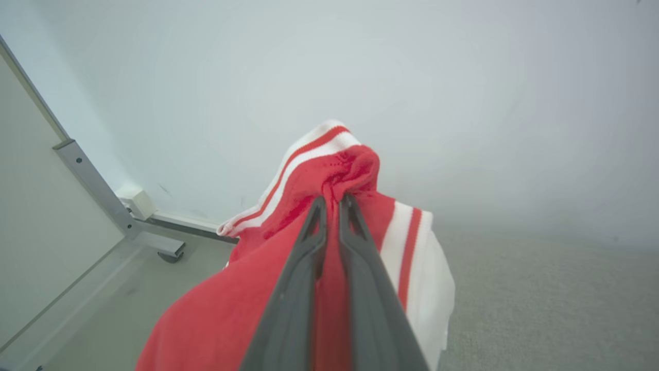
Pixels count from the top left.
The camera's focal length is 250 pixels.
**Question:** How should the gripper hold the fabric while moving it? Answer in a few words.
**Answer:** Pinch firmly and lift slowly

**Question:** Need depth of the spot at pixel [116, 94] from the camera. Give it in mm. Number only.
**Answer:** 495

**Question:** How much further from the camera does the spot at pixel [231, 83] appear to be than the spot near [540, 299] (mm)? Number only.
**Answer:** 183

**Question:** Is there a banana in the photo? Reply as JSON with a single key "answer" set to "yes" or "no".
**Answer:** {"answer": "no"}

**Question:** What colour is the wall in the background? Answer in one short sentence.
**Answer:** The wall is white.

